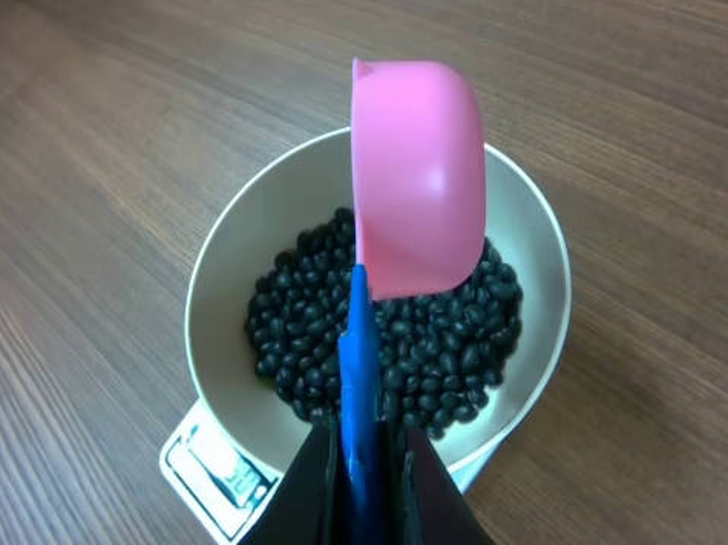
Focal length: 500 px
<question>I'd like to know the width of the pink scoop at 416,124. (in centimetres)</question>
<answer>3.4 cm</answer>
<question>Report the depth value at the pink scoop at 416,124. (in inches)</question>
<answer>4.9 in</answer>
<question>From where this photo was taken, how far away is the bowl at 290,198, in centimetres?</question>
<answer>26.5 cm</answer>
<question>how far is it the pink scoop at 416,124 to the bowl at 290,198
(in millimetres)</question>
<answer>150 mm</answer>
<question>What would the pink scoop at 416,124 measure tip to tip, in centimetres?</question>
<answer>6.5 cm</answer>
